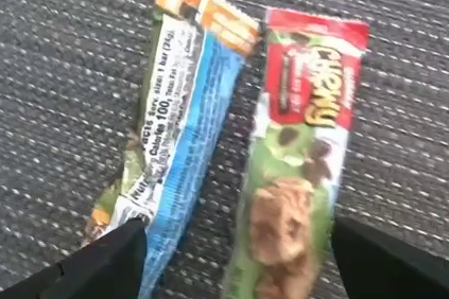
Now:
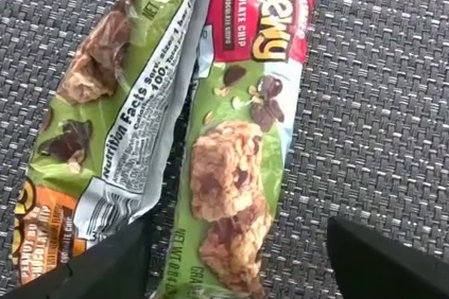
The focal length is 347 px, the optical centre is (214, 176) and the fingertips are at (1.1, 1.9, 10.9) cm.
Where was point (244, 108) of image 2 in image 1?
[298, 167]
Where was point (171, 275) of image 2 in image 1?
out of view
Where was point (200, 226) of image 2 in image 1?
[257, 268]
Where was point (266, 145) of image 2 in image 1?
[316, 200]
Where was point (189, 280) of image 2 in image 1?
out of view
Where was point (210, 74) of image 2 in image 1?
[267, 135]
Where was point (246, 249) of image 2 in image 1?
[296, 291]
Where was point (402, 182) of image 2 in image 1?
[428, 238]
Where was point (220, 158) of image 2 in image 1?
[276, 209]
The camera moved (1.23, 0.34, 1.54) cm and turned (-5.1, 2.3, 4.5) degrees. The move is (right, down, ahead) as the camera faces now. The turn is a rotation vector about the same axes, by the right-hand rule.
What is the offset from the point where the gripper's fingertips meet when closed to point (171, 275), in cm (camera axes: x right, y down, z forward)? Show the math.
Same point in image 1: out of view, so can't triangulate
Estimated depth: about 9.1 cm
Right of the camera = (x - centre x) * depth / focal length = (171 - 214) * 9.1 / 347 = -1.1 cm
Down from the camera = (y - centre y) * depth / focal length = (275 - 176) * 9.1 / 347 = 2.6 cm
Offset = (right, down, depth) - fingertips = (-1.1, 2.6, 9.1) - (1.1, 1.9, 10.9) = (-2.2, 0.7, -1.8) cm
Between the fingers? maybe
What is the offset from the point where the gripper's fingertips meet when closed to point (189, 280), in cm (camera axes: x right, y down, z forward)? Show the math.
Same point in image 1: out of view, so can't triangulate
Estimated depth: about 9.1 cm
Right of the camera = (x - centre x) * depth / focal length = (189 - 214) * 9.1 / 347 = -0.7 cm
Down from the camera = (y - centre y) * depth / focal length = (280 - 176) * 9.1 / 347 = 2.7 cm
Offset = (right, down, depth) - fingertips = (-0.7, 2.7, 9.1) - (1.1, 1.9, 10.9) = (-1.8, 0.8, -1.8) cm
Between the fingers? yes
